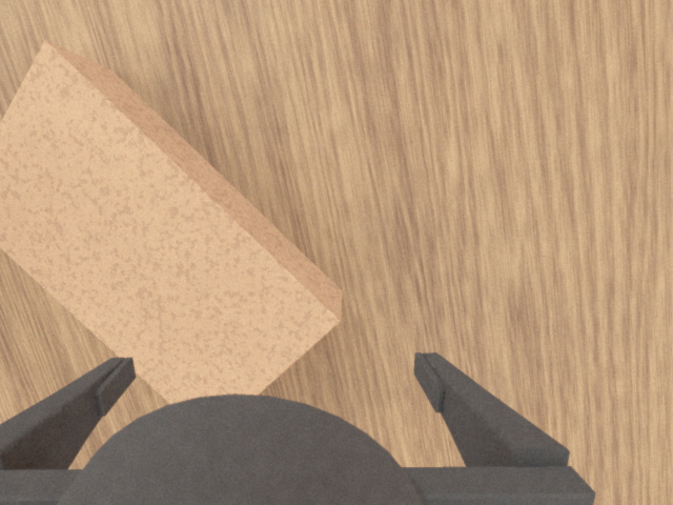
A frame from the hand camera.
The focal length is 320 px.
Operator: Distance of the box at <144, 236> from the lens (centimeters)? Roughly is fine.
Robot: 15 centimeters
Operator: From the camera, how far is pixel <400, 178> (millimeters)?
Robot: 183 millimeters
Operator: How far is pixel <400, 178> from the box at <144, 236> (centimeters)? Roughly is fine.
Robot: 14 centimeters
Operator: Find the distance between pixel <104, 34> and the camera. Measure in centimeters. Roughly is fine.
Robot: 17 centimeters
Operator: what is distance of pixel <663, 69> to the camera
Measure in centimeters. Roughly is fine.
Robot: 17 centimeters
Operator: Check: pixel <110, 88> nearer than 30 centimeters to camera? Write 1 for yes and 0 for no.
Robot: 1
